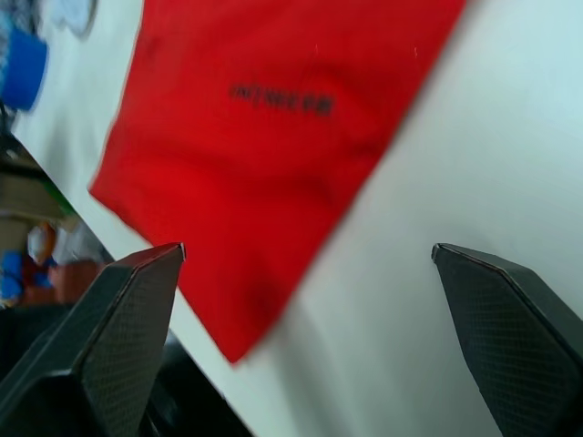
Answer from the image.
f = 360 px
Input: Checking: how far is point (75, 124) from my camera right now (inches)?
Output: ~15.1 inches
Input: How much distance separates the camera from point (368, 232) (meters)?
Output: ~0.116 meters
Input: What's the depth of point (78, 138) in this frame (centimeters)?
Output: ~36.8 centimeters
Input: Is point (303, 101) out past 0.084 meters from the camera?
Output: Yep
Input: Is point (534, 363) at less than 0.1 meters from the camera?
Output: Yep
